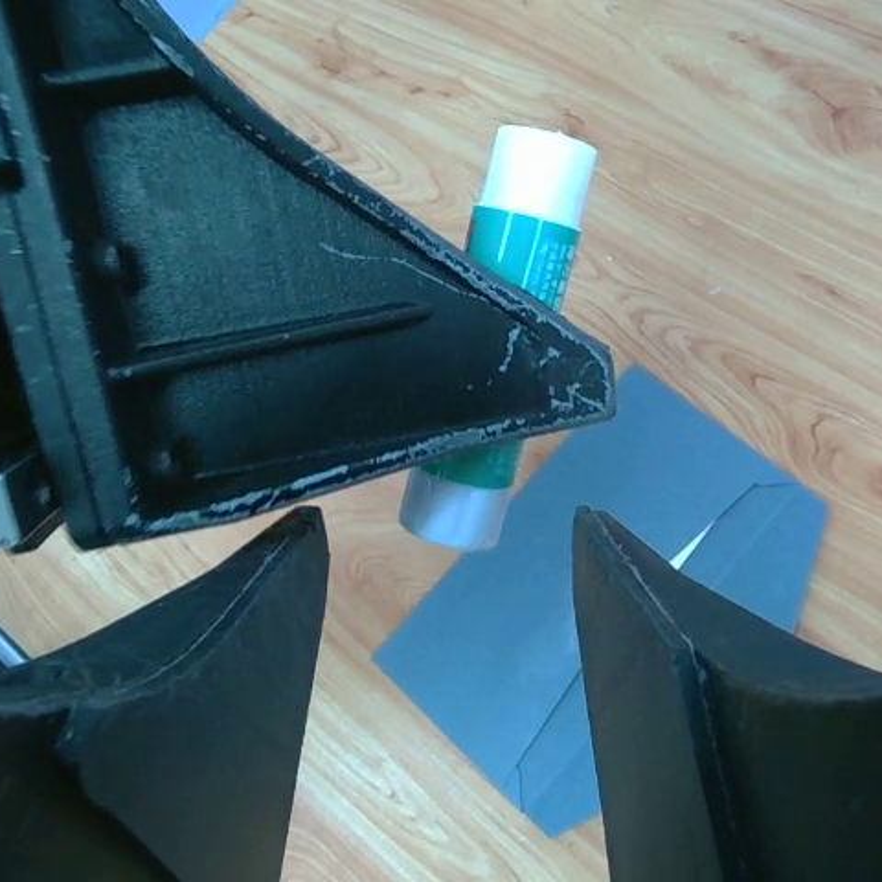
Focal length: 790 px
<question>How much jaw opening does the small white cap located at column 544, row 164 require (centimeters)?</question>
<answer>About 1.6 cm</answer>
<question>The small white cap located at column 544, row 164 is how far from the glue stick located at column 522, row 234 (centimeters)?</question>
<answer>About 1.2 cm</answer>
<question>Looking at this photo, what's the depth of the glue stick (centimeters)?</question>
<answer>About 13.1 cm</answer>
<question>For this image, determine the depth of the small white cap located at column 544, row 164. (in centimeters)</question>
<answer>About 12.9 cm</answer>
